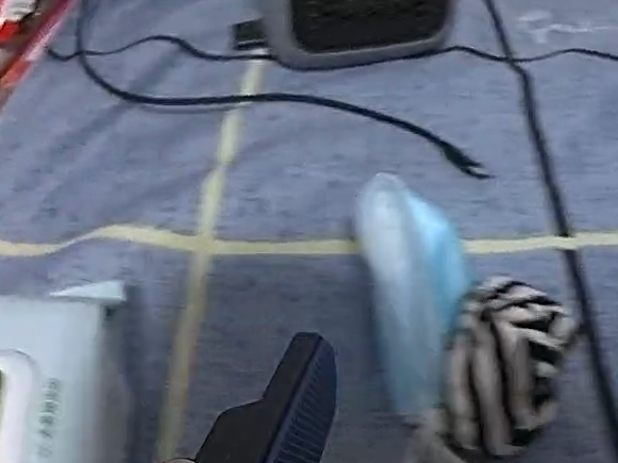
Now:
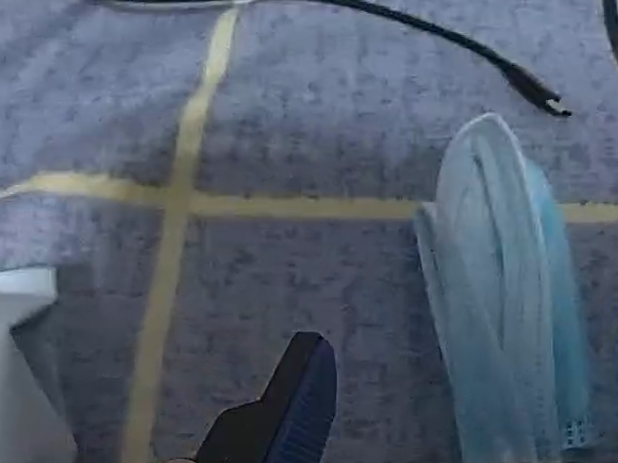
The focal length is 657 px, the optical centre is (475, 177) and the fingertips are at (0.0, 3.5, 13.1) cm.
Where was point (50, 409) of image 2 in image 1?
[121, 375]
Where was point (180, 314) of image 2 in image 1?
[206, 321]
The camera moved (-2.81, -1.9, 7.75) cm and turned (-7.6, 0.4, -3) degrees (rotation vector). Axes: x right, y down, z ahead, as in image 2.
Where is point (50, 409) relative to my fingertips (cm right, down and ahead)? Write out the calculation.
Match in image 1: (121, 375)
Lens distortion: too large to triangulate
Depth ≈ 11.3 cm
Right of the camera ≈ -9.1 cm
Down from the camera ≈ 5.0 cm
Offset = (right, down, depth) − fingertips = (-9.1, 5.0, 11.3) − (0.0, 3.5, 13.1) = (-9.1, 1.5, -1.8) cm
Between the fingers? no
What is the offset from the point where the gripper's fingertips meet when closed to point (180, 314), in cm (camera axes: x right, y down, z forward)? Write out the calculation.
Match in image 1: (206, 321)
Lens distortion: large, but it mostly cancels out here
Without the rotation = (206, 321) rotated by (7.6, -0.4, 3) degrees = (201, 218)
Disparity in y = 218 − 314 = -96 px
Pixels from centre = 218 − 177 = 41 px
Depth = (focal length × move down − pixels from centre × move ahead) / disparity = (657 × (-1.9) − 41 × 7.75) / (-96) = (-1248.3 − 317.75) / (-96) = -1566.05 / (-96) = 16.3 cm
Right of the camera ≈ -8.1 cm
Down from the camera ≈ 3.8 cm
Offset = (right, down, depth) − fingertips = (-8.1, 3.8, 16.3) − (0.0, 3.5, 13.1) = (-8.1, 0.3, 3.2) cm
Between the fingers? no
